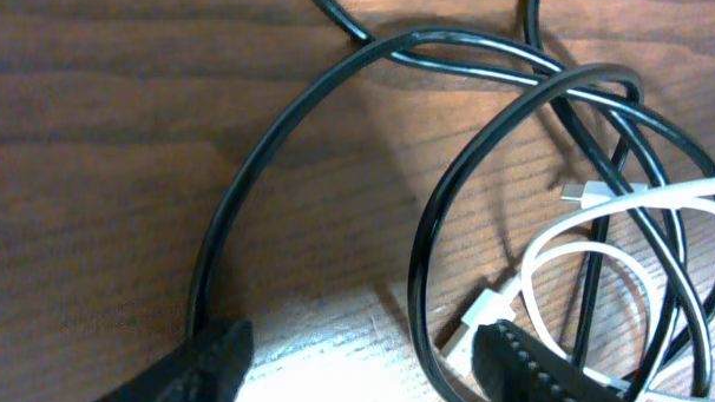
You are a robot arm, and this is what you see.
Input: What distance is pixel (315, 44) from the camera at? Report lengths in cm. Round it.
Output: 10
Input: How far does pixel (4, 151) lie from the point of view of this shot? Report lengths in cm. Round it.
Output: 8
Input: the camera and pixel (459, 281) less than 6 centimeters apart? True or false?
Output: false
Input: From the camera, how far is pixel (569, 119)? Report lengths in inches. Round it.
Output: 4
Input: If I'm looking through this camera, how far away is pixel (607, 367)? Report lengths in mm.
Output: 148
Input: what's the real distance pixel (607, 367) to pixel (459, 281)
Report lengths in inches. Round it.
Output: 3
